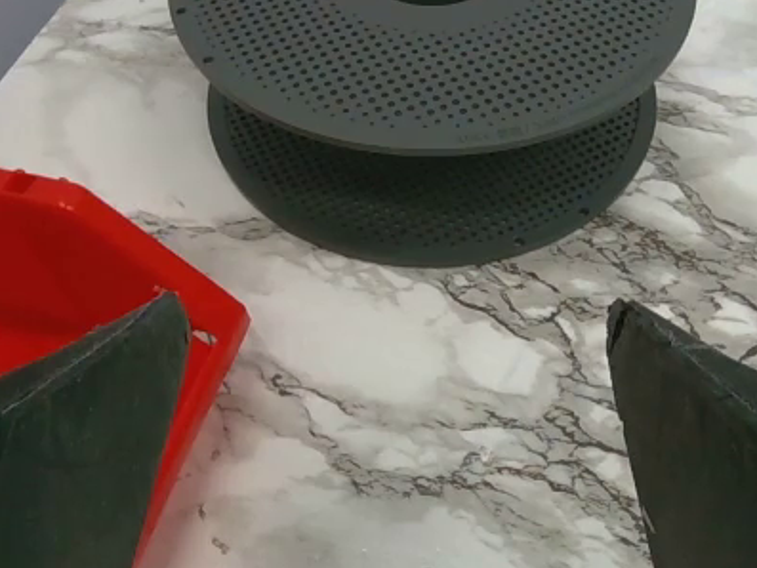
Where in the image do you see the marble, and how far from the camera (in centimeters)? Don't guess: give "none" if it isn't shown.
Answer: [393, 507], 22.8 cm
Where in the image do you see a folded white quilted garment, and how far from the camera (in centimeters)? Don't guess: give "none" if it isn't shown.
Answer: none
